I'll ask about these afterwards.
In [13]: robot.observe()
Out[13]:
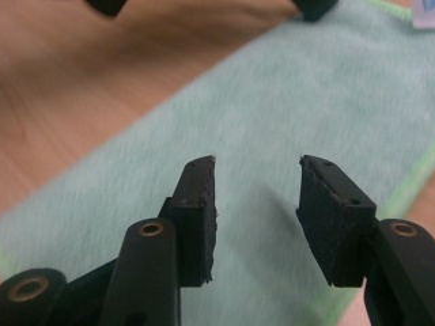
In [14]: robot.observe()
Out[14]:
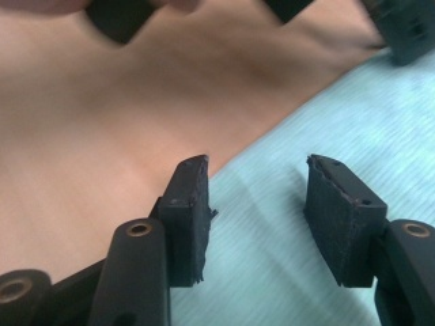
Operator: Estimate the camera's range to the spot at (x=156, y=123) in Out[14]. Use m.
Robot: 0.136
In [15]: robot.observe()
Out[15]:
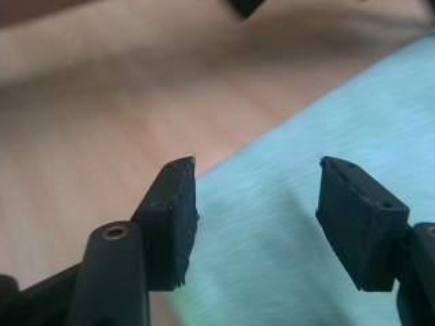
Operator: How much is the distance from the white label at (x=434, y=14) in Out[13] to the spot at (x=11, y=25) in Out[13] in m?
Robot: 0.325
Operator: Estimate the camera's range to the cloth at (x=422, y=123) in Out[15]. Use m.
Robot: 0.148
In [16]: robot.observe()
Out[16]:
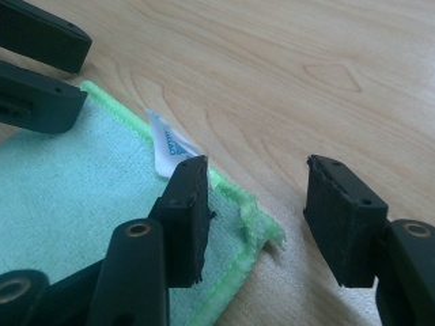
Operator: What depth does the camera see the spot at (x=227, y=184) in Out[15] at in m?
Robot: 0.142
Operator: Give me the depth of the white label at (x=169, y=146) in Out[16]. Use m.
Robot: 0.109
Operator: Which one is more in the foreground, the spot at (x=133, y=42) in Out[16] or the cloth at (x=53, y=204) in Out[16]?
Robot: cloth at (x=53, y=204) in Out[16]
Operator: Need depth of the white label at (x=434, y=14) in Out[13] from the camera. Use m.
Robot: 0.195
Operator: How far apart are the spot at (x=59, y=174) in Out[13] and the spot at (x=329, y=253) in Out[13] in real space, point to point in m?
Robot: 0.139
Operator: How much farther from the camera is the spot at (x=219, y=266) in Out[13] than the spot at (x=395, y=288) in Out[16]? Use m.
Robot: 0.059
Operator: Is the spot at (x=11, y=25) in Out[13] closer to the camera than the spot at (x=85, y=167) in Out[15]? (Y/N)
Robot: N
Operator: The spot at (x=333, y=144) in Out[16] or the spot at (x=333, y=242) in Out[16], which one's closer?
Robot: spot at (x=333, y=242) in Out[16]
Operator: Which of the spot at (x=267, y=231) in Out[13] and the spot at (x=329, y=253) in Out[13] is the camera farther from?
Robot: spot at (x=267, y=231) in Out[13]
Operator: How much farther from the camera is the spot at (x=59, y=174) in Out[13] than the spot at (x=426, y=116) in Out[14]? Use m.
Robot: 0.033
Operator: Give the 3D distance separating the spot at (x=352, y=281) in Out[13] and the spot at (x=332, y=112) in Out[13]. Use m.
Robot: 0.106
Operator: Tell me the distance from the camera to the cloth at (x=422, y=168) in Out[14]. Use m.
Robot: 0.113
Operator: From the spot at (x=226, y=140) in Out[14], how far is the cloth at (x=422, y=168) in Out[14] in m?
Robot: 0.080
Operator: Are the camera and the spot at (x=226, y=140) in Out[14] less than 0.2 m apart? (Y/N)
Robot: Y
